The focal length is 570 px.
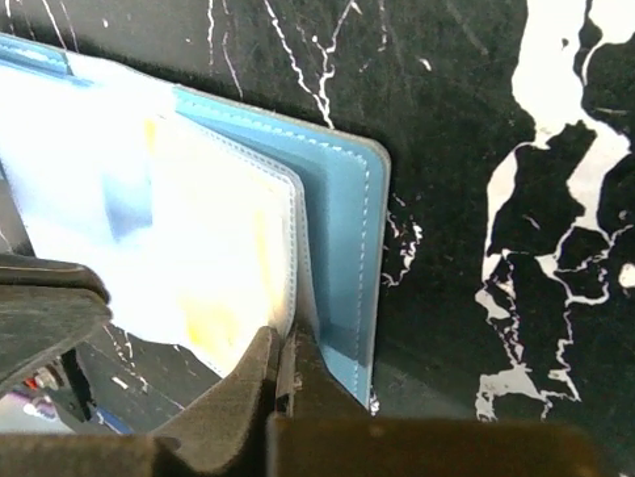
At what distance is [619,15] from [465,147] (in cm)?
3.2

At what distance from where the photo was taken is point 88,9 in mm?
152

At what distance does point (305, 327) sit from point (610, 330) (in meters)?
0.071

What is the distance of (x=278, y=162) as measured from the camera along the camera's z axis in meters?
0.133

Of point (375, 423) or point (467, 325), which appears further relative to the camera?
point (467, 325)

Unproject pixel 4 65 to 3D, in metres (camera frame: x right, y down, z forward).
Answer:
(-0.098, -0.054, 0.180)

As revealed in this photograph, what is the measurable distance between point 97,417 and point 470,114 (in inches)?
12.00

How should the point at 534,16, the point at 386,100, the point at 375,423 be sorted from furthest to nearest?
the point at 386,100 → the point at 534,16 → the point at 375,423

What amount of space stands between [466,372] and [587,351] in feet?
0.099

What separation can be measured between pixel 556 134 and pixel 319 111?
48 mm

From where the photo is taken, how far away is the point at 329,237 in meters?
0.135

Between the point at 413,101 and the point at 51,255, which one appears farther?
the point at 51,255

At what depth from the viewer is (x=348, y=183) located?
124 mm

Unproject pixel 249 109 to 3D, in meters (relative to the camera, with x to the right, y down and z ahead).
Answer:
(-0.015, -0.029, 0.132)

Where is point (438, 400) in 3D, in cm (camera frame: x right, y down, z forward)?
(3.1, 4.1, 14.3)

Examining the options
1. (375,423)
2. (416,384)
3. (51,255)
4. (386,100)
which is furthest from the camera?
(51,255)

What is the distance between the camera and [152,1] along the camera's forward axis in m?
0.136

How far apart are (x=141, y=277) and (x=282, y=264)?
0.239ft

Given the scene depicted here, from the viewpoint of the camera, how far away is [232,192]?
0.143 m

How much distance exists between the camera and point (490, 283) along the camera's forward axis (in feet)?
0.381

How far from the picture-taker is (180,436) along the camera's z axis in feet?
0.246

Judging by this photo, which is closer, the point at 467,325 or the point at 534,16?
the point at 534,16

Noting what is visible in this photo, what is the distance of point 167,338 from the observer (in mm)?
198
